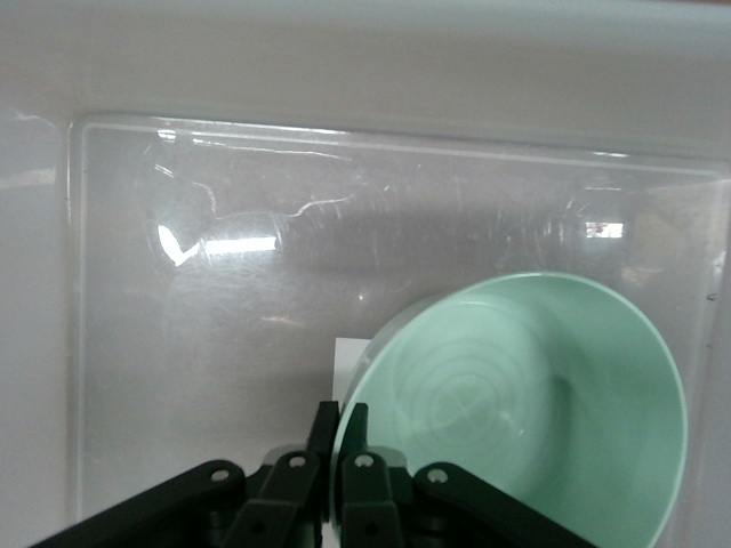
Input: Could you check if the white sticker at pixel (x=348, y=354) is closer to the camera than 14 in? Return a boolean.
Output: True
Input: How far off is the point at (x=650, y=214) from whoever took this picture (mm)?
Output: 202 mm
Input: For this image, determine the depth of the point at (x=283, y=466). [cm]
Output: 11.6 cm
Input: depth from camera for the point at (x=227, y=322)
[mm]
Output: 203 mm
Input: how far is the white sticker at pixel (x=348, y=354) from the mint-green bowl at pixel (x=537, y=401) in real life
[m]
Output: 0.086 m
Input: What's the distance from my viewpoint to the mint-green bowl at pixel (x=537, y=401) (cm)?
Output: 19.3 cm
